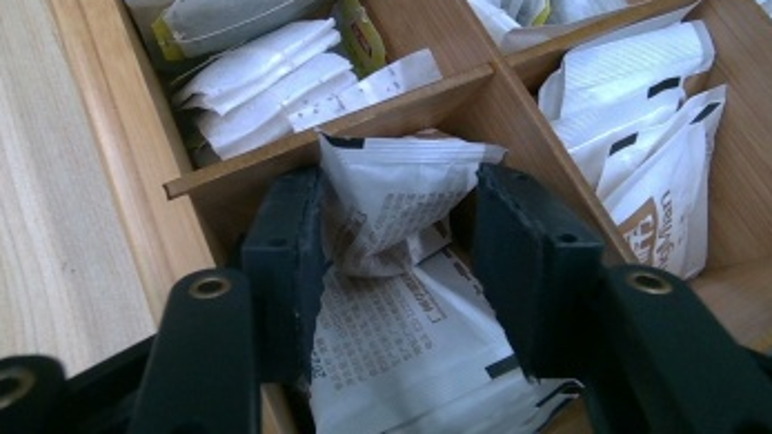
(1) In this photo, which way should my eyes move to go from the packet at (401,181) to the white sachet at (248,67), left or right?
A: left
B: right
Solution: A
(2) Would a left-to-right scan of this photo reach the white sachet at (248,67) before the packet at (401,181)?
A: no
B: yes
Solution: B
